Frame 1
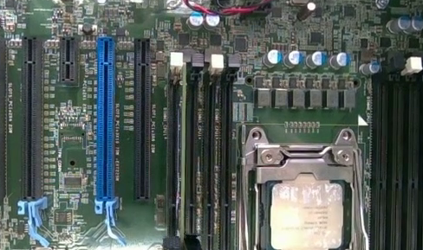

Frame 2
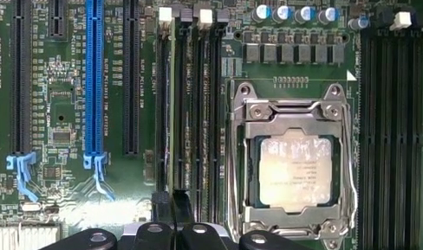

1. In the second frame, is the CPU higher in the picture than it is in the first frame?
yes
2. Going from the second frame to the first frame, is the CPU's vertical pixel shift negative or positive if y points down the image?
positive
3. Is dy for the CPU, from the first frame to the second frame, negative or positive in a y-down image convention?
negative
